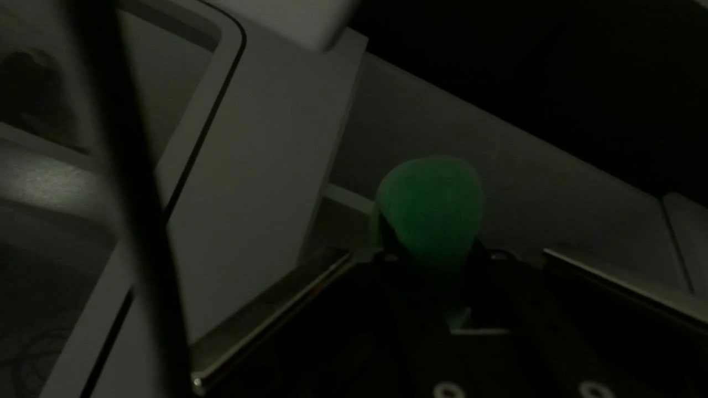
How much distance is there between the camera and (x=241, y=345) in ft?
0.292

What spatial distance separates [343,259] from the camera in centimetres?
12.3

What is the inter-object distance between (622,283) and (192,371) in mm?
111

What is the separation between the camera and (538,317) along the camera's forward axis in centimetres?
9.2

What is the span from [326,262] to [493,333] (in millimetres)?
51

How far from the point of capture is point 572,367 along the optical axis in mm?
74

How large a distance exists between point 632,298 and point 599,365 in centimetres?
4.1

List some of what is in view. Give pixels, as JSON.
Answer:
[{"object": "green plushy", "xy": [434, 199]}]

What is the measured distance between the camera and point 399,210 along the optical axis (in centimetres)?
13.8

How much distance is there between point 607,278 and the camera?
0.115 m

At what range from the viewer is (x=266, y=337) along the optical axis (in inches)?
3.60

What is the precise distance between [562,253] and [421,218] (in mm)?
45

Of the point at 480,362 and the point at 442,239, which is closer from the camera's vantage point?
the point at 480,362

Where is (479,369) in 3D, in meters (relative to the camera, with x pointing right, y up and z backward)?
(0.026, -0.035, -0.083)

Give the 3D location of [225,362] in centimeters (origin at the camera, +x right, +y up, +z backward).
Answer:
(-2.7, -3.4, -8.4)

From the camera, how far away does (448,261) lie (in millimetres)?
132
